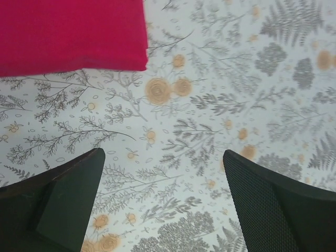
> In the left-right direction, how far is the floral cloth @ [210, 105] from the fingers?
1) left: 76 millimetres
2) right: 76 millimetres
2
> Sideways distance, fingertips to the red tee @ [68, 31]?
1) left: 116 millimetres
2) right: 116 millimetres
1
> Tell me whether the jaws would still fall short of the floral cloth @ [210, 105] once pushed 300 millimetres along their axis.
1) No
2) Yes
1
